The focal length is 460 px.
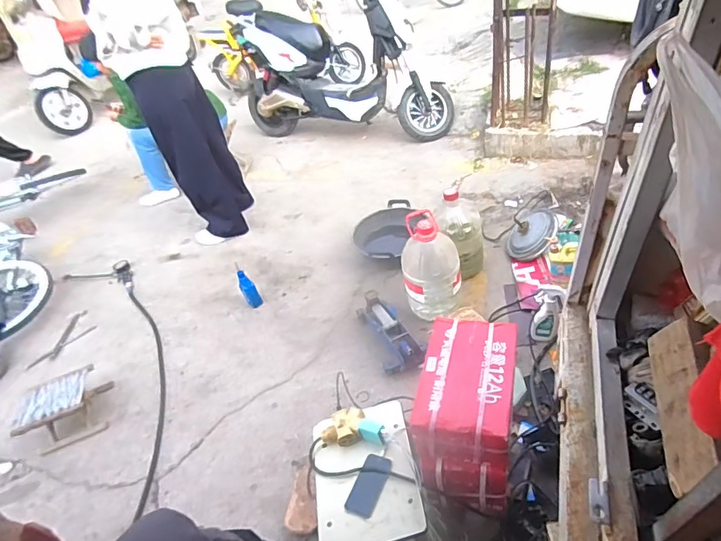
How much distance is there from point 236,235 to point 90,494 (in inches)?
49.15

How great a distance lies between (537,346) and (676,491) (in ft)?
3.471

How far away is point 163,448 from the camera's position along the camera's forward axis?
1681 mm

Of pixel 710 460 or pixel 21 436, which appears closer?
pixel 710 460

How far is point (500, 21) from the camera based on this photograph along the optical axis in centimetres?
201.9

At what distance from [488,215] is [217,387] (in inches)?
54.90

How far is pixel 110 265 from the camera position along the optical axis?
2.526 metres

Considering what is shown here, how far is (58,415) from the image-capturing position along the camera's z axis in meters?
1.695

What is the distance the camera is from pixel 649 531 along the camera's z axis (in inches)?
23.81

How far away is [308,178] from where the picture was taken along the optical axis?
2.744m

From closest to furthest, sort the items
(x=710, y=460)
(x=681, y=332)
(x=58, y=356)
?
(x=710, y=460) < (x=681, y=332) < (x=58, y=356)

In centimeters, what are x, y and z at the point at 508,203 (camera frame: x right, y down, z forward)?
(74.2, -33.6, 220.9)

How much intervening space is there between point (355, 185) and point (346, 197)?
4.47 inches

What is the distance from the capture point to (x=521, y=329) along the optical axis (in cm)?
173.5

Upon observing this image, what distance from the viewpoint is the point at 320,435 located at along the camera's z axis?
117.0 cm

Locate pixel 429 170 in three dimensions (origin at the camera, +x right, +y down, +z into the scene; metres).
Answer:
(0.392, -0.559, 2.539)

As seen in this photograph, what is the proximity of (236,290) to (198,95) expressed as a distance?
2.806 feet

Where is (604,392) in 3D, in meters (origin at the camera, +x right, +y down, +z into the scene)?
(0.431, 0.216, 0.761)

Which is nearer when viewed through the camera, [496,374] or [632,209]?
[632,209]

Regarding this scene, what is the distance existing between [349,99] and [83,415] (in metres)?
1.983

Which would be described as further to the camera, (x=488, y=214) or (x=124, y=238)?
(x=124, y=238)

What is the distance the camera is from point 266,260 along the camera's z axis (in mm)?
2276

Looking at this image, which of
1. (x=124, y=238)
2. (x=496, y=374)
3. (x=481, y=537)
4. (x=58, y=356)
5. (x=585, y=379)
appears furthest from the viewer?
(x=124, y=238)
